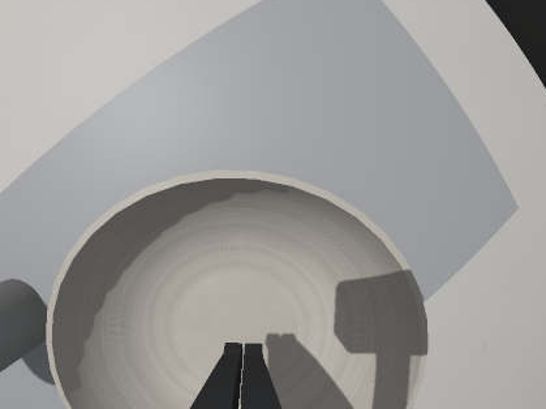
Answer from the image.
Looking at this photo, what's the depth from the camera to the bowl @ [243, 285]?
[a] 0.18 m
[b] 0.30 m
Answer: a
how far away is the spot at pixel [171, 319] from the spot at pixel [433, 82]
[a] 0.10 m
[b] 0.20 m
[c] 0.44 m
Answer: b
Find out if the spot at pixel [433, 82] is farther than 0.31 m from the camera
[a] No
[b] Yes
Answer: a
